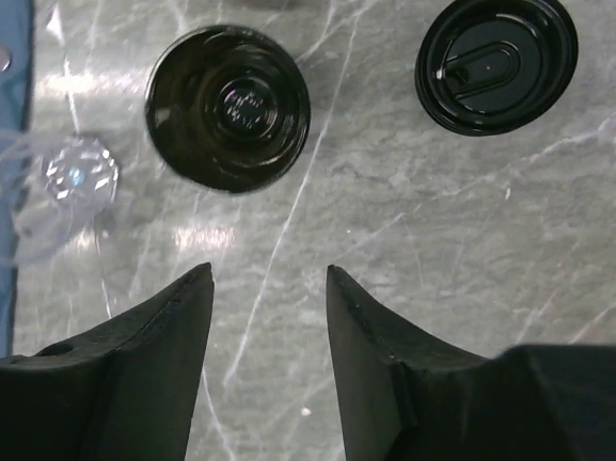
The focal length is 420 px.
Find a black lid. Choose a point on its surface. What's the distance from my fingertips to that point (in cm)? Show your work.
Where the fingertips would meet: pixel (267, 276), depth ≈ 14.9 cm
Black lid: pixel (499, 56), depth ≈ 27.3 cm
Ahead = object depth - fingertip depth = 27.3 - 14.9 = 12.4 cm
Right of the fingertips ≈ 14.8 cm
Down from the fingertips ≈ -13.0 cm
Total distance = √(ahead² + right² + down²) = √(12.4² + 14.8² + (-13.0)²) = 23.3 cm
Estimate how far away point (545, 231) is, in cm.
34.0
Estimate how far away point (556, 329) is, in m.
0.365
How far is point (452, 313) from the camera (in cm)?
36.3
